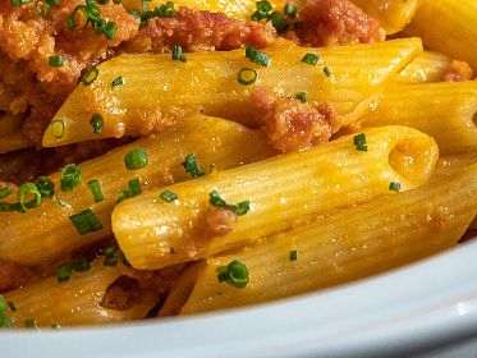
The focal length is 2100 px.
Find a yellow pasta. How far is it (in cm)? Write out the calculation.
Location: (221, 87)
Edges: (58, 110), (418, 51)
Apparent size = sqrt((418 - 58)**2 + (110 - 51)**2) = 365 px
Real size ~ 4.9 cm
Depth = focal length * real size / apparent size = 2100 * 4.9 / 365 = 28.2 cm
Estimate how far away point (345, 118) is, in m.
0.284
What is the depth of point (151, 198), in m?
0.264
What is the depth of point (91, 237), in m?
0.271
